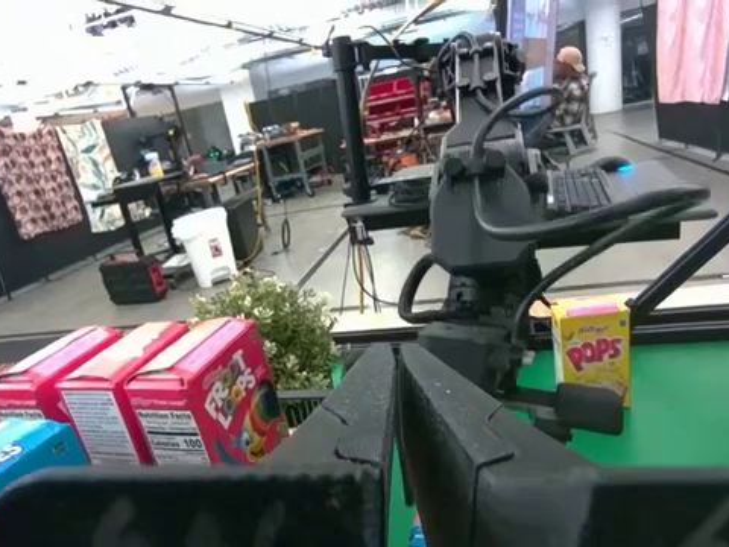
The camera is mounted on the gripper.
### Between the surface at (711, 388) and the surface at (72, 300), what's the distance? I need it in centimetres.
474.5 centimetres

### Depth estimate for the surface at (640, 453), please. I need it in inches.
19.6 inches

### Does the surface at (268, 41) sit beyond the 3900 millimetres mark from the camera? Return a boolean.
true

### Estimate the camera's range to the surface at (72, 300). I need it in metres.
4.257 metres

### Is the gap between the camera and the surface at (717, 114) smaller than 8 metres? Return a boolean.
true

